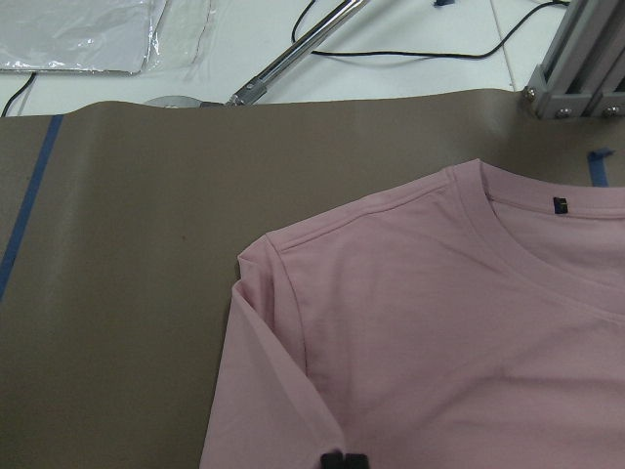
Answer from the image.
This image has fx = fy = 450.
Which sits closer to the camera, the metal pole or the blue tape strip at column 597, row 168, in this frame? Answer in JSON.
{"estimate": "blue tape strip"}
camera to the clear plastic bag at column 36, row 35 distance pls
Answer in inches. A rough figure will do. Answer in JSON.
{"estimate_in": 22}
